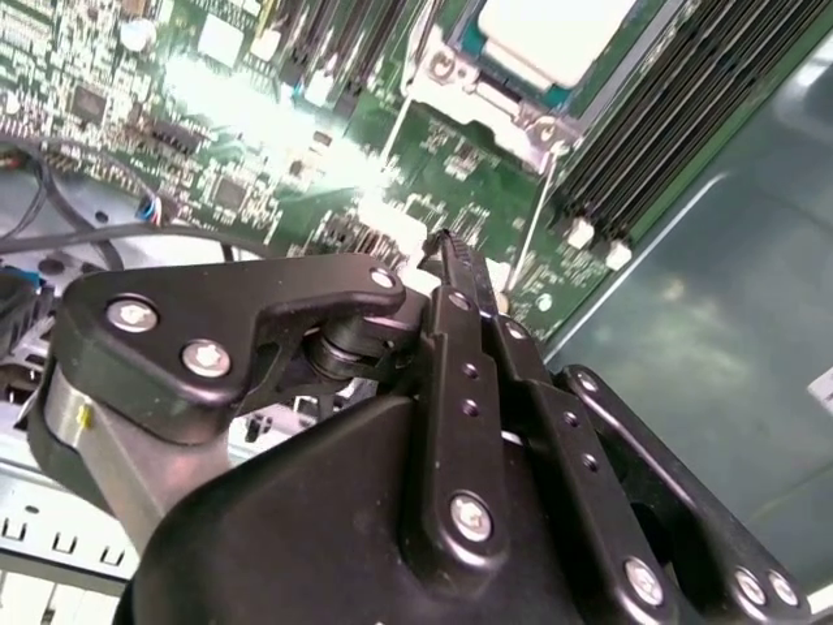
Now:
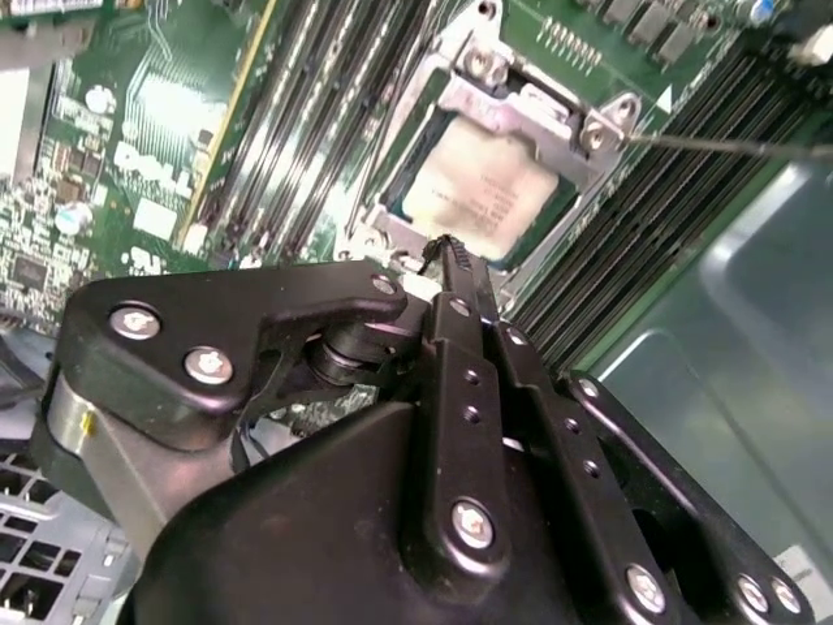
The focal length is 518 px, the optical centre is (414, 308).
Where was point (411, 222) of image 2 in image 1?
[485, 40]
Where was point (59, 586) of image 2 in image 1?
hidden
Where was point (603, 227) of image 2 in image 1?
[679, 51]
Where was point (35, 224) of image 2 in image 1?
[97, 46]
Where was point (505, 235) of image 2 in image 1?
[580, 55]
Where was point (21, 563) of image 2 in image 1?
hidden
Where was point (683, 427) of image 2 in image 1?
[766, 247]
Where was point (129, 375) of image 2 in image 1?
on the gripper
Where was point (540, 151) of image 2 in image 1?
out of view
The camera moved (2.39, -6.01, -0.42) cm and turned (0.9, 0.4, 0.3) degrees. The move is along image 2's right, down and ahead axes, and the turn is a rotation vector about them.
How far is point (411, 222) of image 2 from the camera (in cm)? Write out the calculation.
Match in image 1: (485, 40)
Lens distortion: small
With the camera's turn undone = (485, 40) rotated by (-0.9, -0.4, -0.3) degrees = (479, 50)
Shift in y = 50 - 222 = -172 px
Pixels from centre = 50 - 308 = -258 px
Depth = (focal length * move down - pixels from centre * move ahead) / shift = (518 * (-6.01) - (-258) * (-0.42)) / (-172) = (-3113.18 - 108.36) / (-172) = -3221.54 / (-172) = 18.7 cm
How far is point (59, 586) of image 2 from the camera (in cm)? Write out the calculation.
Match in image 1: hidden, so can't triangulate
Estimated depth ≈ 20.7 cm
